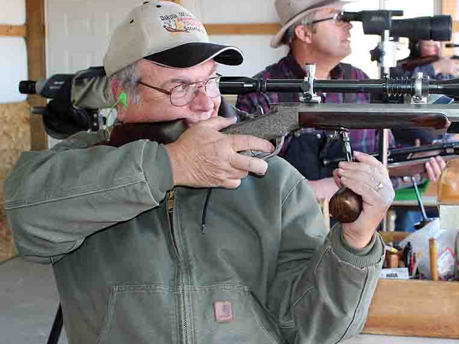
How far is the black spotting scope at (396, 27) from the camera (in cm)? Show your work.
Edge pixels: (341, 19), (452, 24)
Actual size: about 36.4 cm
Size in pixels = sqrt((452 - 341)^2 + (24 - 19)^2) = 111 px
Focal length: about 770 px
Distance = focal length * actual size / size in pixels = 770 * 36.4 / 111 = 252.5 cm
